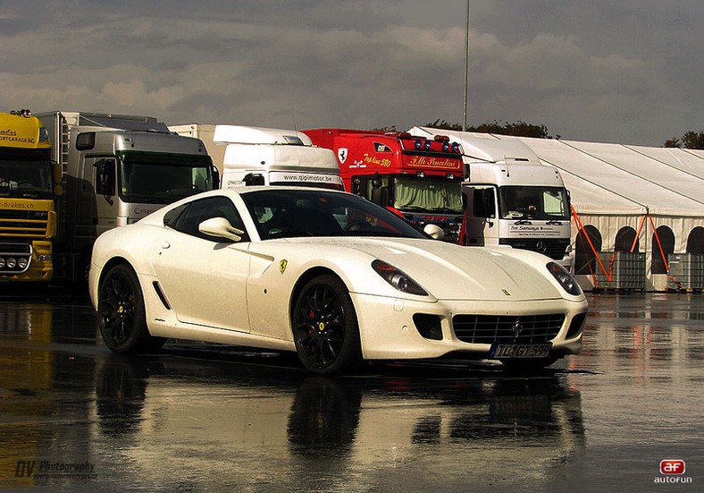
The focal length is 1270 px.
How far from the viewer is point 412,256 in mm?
9266

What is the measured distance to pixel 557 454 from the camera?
20.0 ft

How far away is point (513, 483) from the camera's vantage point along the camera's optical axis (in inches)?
212

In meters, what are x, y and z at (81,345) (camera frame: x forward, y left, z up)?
(11.80, 2.50, -0.92)

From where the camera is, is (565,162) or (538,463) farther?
(565,162)

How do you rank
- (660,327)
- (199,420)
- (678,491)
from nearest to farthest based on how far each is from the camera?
(678,491) → (199,420) → (660,327)

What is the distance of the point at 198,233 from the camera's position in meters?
10.4

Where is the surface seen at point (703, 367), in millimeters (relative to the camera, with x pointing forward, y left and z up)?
(10570, -2916, -1000)

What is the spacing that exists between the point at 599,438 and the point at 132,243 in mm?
5481

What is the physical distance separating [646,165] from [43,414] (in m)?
38.7

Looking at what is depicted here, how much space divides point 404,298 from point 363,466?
10.1 ft

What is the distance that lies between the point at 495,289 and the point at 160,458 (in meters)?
3.74

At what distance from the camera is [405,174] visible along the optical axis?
89.4ft

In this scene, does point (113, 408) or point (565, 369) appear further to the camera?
point (565, 369)

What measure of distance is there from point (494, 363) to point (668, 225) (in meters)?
27.8

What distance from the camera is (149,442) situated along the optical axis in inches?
249

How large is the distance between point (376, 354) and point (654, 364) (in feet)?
10.1

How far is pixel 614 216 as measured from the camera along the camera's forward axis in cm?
3622

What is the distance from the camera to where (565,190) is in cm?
3041

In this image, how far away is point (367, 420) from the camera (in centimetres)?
715

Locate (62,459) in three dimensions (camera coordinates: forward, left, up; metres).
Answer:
(5.84, 1.33, -0.97)

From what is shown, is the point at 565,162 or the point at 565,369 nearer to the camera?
the point at 565,369

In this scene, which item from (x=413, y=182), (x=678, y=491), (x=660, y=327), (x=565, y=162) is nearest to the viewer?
(x=678, y=491)
